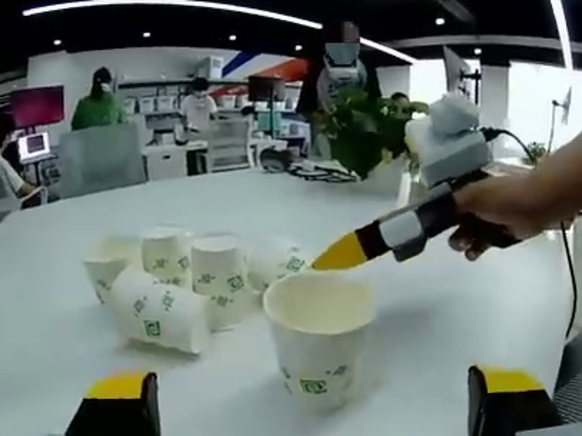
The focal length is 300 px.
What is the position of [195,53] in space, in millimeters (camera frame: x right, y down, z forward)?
(-1820, -3061, 4843)

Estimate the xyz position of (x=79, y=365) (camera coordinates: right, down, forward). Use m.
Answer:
(-0.207, 0.137, 0.212)

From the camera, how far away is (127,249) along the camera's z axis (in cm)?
27.5

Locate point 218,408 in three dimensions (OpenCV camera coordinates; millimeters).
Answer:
(-58, 143, 192)

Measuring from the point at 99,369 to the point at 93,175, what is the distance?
1.382 metres

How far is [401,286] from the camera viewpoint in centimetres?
36.3

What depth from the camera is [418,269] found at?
0.407 m

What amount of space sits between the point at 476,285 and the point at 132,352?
42.9 centimetres

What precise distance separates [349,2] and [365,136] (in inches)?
171.34

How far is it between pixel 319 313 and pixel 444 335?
0.501 ft

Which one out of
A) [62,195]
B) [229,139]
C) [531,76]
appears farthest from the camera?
[531,76]

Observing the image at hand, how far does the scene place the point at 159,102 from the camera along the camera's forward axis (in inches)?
178.27

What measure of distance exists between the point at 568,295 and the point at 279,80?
14.324 feet

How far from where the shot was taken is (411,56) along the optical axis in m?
5.370

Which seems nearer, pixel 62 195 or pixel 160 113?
pixel 62 195

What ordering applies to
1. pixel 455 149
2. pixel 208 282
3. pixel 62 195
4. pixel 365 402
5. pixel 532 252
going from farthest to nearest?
pixel 62 195, pixel 532 252, pixel 208 282, pixel 455 149, pixel 365 402

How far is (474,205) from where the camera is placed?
0.212m

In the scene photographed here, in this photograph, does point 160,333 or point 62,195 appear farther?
point 62,195

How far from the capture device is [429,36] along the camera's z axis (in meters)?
4.353

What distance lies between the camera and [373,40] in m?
5.096

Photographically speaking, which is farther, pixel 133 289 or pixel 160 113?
pixel 160 113

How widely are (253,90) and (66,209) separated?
360.4 centimetres

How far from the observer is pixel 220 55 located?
5235 millimetres
